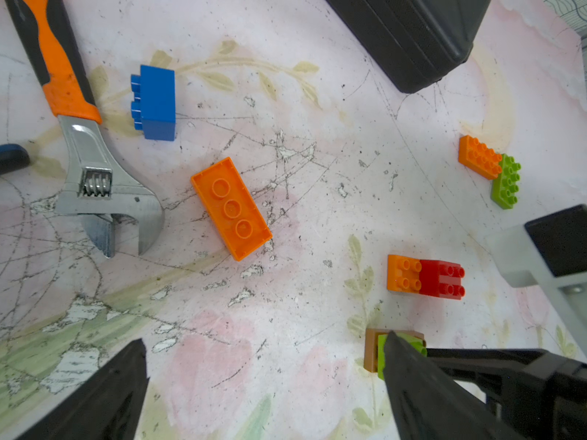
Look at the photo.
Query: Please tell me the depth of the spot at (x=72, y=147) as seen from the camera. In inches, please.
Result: Somewhere near 5.2 in.
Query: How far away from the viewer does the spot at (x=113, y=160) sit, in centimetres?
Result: 14.1 cm or so.
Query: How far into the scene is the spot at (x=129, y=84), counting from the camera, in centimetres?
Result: It's roughly 15.7 cm from the lens.
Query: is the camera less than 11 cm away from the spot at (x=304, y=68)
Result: no
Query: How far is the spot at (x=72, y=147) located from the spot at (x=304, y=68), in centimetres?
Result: That's roughly 19.4 cm.
